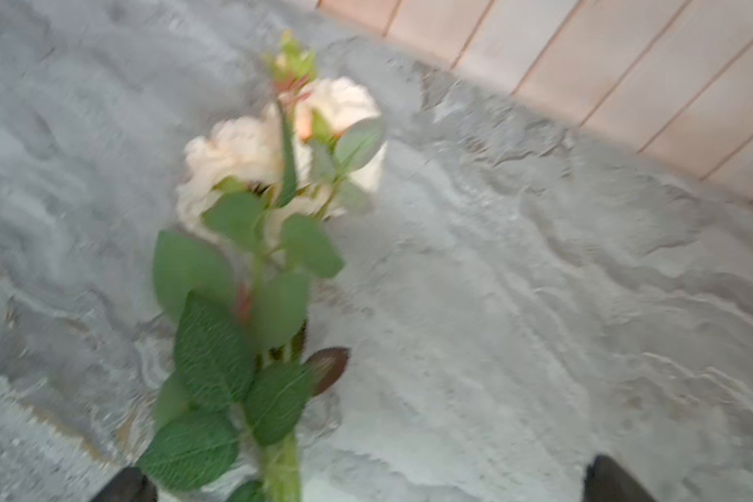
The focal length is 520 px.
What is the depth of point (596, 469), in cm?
8.9
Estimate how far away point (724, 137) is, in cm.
50.3
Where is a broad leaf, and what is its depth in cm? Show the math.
Location: (212, 352)
Endpoints: (186, 305), (234, 402)
Apparent size = sqrt((234 - 186)^2 + (402 - 305)^2) = 108 px
True size ≈ 4.9 cm
Distance = focal length * true size / apparent size = 520 * 4.9 / 108 = 23.6 cm
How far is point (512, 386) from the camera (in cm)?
30.6
